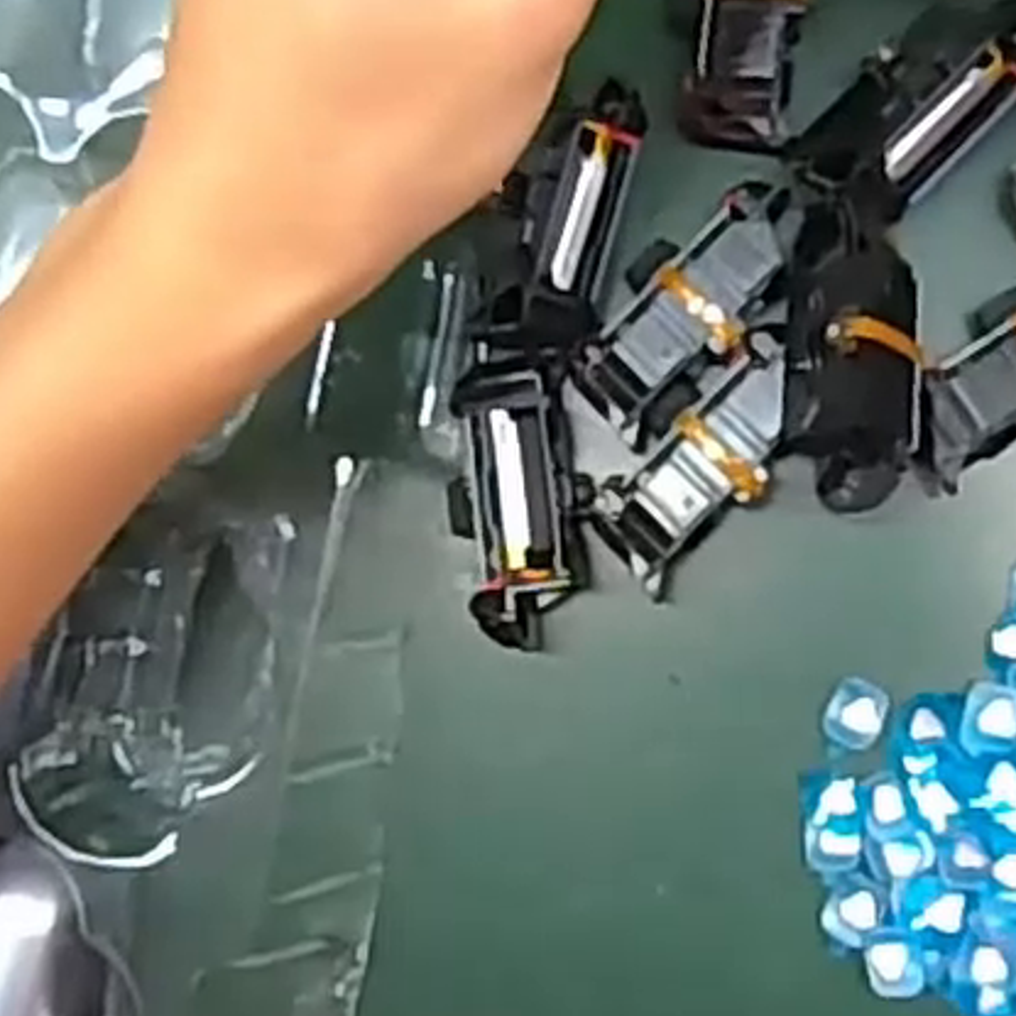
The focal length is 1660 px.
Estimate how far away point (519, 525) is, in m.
0.307
